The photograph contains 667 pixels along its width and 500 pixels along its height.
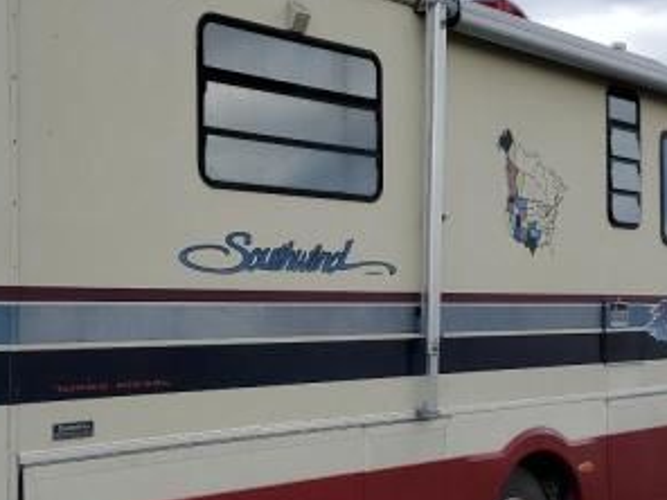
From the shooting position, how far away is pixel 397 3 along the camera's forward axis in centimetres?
489

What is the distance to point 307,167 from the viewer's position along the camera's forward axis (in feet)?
14.6

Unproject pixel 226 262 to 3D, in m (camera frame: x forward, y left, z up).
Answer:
(4.10, 0.38, -0.04)

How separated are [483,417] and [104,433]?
2087 millimetres

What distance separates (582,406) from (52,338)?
3140mm

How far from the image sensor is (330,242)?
4.50 metres

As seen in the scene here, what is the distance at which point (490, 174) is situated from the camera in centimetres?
530

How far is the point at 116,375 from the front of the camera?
371cm

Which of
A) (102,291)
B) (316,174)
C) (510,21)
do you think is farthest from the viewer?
(510,21)

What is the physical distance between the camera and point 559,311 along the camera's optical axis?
567 centimetres

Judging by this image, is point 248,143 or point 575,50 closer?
point 248,143

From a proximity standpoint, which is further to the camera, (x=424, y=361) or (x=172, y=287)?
(x=424, y=361)

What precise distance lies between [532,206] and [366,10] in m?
1.38

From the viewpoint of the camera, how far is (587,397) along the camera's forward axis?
5833mm

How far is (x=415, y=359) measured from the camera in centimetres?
485

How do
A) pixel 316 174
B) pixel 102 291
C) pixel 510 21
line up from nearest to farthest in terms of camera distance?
pixel 102 291 → pixel 316 174 → pixel 510 21

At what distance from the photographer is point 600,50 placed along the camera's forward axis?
5.93m

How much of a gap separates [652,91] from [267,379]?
3.29 metres

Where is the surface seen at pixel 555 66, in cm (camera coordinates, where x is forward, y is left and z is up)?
(574, -108, 90)

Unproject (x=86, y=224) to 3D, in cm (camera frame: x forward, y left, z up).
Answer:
(366, 80, 8)

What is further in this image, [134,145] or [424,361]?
[424,361]

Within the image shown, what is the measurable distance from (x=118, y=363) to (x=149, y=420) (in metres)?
0.23

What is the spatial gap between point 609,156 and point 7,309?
144 inches
